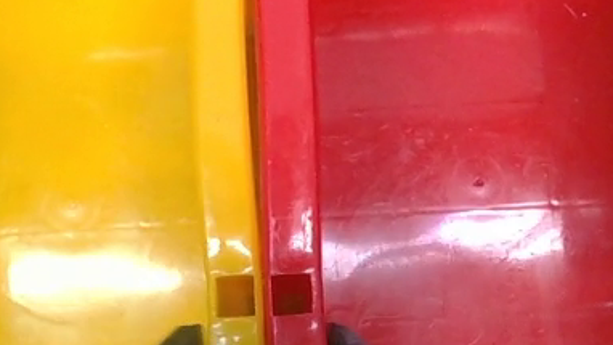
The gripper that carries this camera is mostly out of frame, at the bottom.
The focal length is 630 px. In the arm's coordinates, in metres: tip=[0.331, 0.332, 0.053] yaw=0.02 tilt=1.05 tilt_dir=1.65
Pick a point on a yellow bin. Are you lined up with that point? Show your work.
Yellow bin: pixel (0, 190)
Going straight down, the gripper lands at: (262, 340)
Error right in the image ≈ -0.083 m
Error up in the image ≈ 0.048 m
Image right, in the arm's axes = (cos(yaw), sin(yaw)) = (cos(0.02), sin(0.02)) = (1.000, 0.020)
Image up, in the arm's axes = (-sin(yaw), cos(yaw)) = (-0.020, 1.000)
Move = error right × image right + error up × image up = -0.083 × (1.000, 0.020) + 0.048 × (-0.020, 1.000) = (-0.084, 0.046) m
Goal = tip + move = (0.331, 0.332) + (-0.084, 0.046) = (0.247, 0.378) m
Distance to move = √((-0.084)² + 0.046²) = 0.096 m
Lined up (within 0.02 m)? 0.096 ≥ 0.02, so no
